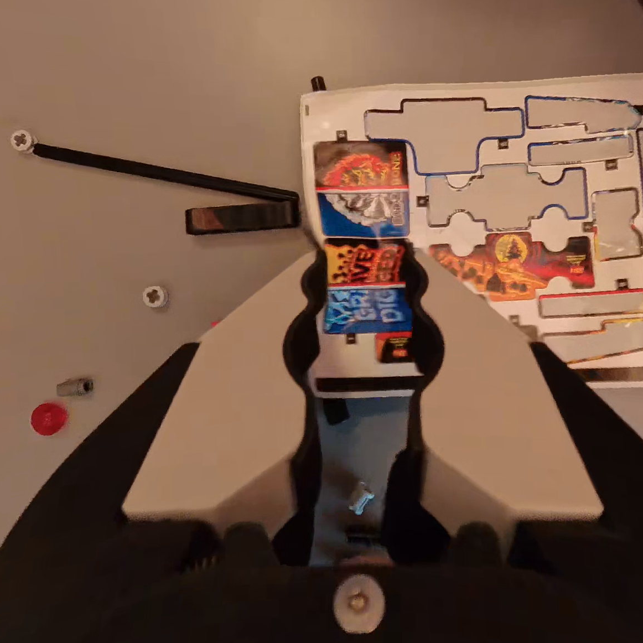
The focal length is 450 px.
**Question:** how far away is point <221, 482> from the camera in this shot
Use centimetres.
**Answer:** 6.9cm

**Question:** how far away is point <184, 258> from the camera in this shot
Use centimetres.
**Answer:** 16.3cm

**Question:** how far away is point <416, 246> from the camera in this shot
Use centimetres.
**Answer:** 14.9cm

